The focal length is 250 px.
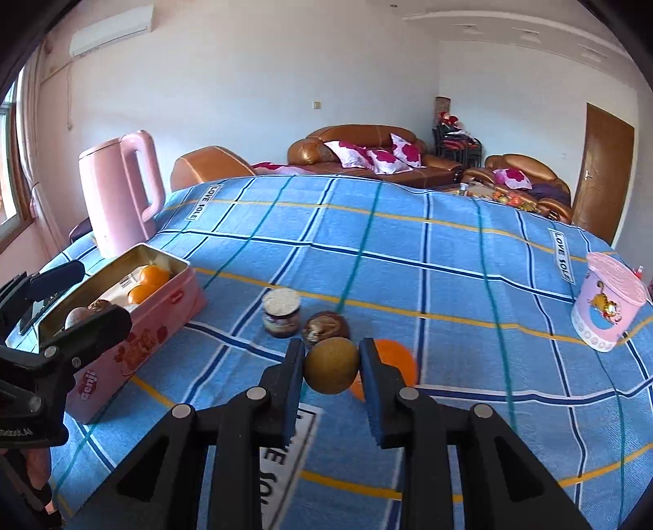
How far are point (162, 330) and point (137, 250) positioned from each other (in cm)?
15.8

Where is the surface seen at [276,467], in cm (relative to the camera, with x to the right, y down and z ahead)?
(-3.2, 11.3, 11.8)

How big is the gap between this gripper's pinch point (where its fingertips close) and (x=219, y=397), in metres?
0.097

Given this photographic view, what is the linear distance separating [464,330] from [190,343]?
247 mm

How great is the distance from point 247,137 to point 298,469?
255.0 cm

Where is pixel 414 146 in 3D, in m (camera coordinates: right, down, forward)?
(1.072, -1.682, 2.694)

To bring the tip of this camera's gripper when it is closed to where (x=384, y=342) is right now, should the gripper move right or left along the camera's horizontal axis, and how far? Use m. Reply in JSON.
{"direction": "right", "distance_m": 0.035}

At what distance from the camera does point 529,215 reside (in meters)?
0.298

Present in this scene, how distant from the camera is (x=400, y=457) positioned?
12.1 cm

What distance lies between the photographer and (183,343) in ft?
0.645

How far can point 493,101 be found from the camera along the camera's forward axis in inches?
97.68

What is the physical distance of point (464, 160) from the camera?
2953 mm

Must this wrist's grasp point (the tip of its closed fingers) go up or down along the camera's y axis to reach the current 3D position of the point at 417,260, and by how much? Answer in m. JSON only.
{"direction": "up", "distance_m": 0.060}

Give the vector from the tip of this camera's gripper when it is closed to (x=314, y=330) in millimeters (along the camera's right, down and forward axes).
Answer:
(-12, 0, 56)

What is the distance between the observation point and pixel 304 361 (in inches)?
4.42

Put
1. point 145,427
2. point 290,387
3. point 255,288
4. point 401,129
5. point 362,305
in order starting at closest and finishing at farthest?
point 290,387, point 145,427, point 362,305, point 255,288, point 401,129

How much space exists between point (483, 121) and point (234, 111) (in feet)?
11.738

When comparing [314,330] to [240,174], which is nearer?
[314,330]

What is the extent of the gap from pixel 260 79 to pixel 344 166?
1.263 m

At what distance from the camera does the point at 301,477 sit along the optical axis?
114mm

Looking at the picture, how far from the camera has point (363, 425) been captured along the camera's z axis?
0.143 metres

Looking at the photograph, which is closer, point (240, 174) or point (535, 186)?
point (240, 174)

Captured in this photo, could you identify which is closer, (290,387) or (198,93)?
(290,387)

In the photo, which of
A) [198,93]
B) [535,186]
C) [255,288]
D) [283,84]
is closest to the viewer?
[255,288]

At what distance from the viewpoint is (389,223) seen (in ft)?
1.069

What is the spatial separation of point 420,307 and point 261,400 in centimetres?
19.2

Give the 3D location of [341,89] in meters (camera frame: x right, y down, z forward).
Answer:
(0.144, -2.231, 2.284)
